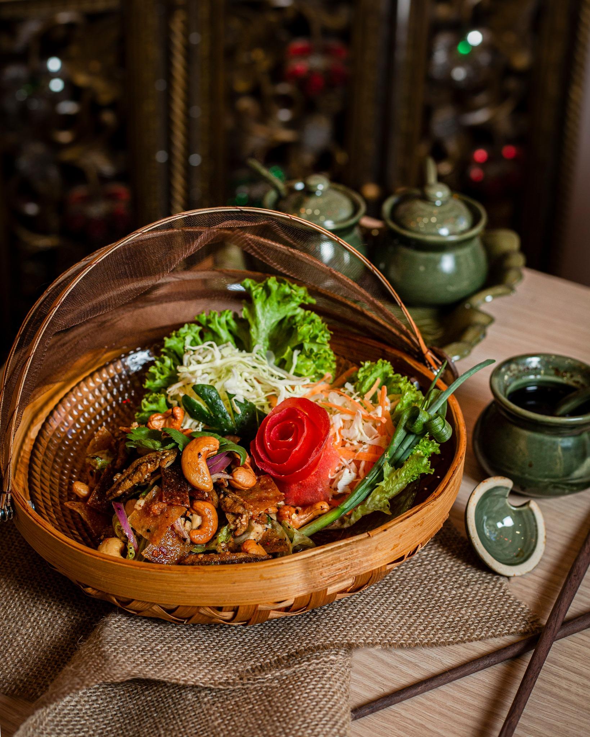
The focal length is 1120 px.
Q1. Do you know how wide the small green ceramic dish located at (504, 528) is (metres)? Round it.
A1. approx. 0.06 metres

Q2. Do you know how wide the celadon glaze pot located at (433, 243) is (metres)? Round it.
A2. approx. 0.08 metres

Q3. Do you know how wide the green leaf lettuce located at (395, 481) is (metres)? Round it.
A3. approx. 0.07 metres

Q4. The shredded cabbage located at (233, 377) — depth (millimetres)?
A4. approx. 754 millimetres

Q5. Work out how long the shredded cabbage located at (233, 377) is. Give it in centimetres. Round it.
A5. approx. 9 centimetres

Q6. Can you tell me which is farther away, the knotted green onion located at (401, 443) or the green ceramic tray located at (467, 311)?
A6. the green ceramic tray

